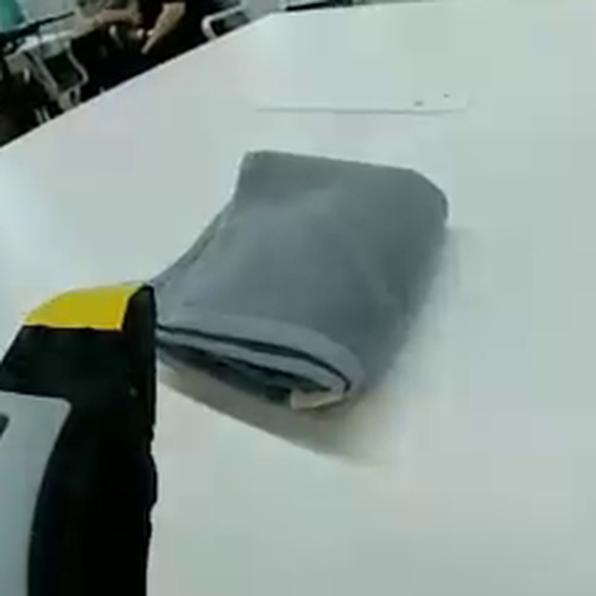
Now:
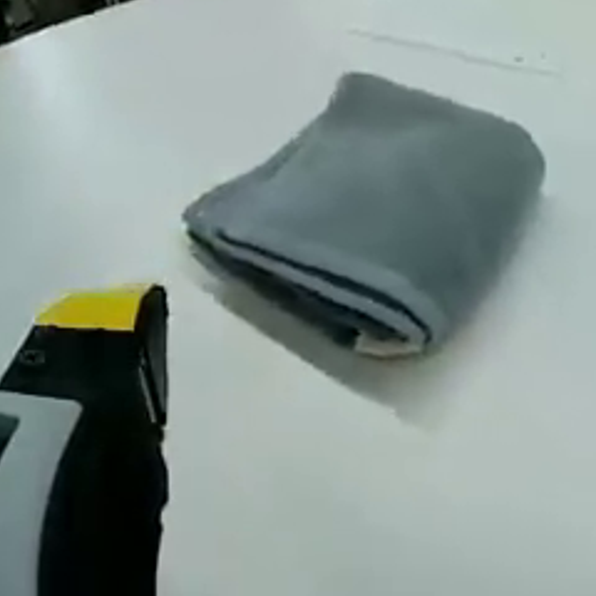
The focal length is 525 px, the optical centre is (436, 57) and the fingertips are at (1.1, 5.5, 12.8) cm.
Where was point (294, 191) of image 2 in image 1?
[216, 272]
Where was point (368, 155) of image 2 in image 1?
[278, 226]
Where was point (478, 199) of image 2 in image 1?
[383, 248]
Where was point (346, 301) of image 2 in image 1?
[274, 365]
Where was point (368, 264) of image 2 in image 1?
[290, 327]
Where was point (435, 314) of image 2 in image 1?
[354, 362]
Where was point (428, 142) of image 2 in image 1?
[331, 204]
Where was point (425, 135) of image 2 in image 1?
[328, 197]
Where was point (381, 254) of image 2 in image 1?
[300, 316]
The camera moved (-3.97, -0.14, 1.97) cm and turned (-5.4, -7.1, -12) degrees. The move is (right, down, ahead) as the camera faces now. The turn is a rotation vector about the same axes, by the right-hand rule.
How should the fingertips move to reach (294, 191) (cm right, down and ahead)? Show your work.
Same point in image 1: (216, 272)
Lens distortion: too large to triangulate
Estimated depth ≈ 29.2 cm
Right of the camera ≈ -8.3 cm
Down from the camera ≈ 7.8 cm
Offset = (right, down, depth) - fingertips = (-8.3, 7.8, 29.2) - (1.1, 5.5, 12.8) = (-9.4, 2.3, 16.4) cm
Between the fingers? no
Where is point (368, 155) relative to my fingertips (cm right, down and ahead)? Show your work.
Same point in image 1: (278, 226)
Lens distortion: too large to triangulate
Estimated depth ≈ 31.9 cm
Right of the camera ≈ -4.2 cm
Down from the camera ≈ 6.1 cm
Offset = (right, down, depth) - fingertips = (-4.2, 6.1, 31.9) - (1.1, 5.5, 12.8) = (-5.3, 0.6, 19.1) cm
Between the fingers? no
